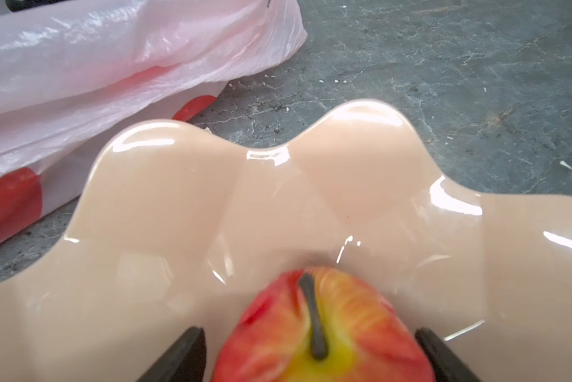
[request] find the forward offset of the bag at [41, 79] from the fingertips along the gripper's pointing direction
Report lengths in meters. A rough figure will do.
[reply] About 0.05 m.
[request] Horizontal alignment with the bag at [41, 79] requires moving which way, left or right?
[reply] Left.
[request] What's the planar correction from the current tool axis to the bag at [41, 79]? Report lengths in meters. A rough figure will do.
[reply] Left: 0.10 m, then up: 0.07 m.
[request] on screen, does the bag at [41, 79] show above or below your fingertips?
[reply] Above.
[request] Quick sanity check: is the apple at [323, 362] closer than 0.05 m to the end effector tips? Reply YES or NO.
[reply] YES.
